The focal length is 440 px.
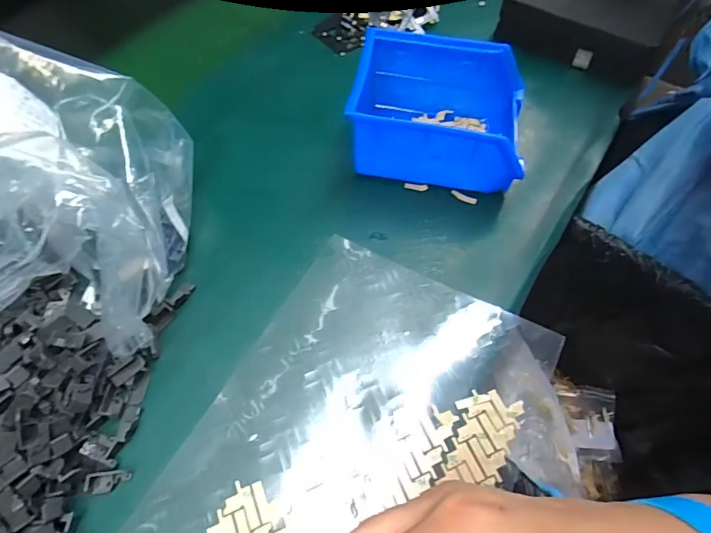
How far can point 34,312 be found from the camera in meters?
0.30

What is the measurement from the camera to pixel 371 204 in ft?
1.19

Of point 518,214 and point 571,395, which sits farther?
point 571,395

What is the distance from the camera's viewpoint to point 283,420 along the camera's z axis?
0.900 ft

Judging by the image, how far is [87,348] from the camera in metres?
0.27

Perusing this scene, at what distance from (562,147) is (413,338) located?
0.24m

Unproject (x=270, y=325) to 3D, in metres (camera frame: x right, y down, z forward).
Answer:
(-0.061, 0.042, 0.309)

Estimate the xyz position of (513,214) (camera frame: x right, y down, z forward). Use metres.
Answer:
(0.130, -0.042, 0.357)

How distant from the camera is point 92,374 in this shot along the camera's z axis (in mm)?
271

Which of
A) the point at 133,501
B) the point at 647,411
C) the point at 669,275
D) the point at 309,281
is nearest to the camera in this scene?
the point at 133,501

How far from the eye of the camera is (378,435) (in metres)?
0.27

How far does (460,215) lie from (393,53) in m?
0.14

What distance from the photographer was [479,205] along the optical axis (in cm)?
36.3

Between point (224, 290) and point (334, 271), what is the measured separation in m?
0.08

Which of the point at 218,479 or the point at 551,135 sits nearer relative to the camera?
the point at 218,479

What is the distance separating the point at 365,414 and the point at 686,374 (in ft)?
1.65

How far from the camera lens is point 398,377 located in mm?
289

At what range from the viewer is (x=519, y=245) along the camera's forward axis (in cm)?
33.8

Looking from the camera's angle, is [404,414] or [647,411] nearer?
[404,414]

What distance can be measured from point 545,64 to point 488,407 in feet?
1.18

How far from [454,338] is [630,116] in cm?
63.3

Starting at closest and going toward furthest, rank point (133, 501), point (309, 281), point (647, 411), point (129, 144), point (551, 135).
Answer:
point (133, 501), point (129, 144), point (309, 281), point (551, 135), point (647, 411)

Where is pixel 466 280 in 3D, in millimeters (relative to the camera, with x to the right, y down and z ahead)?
(83, 11, 325)
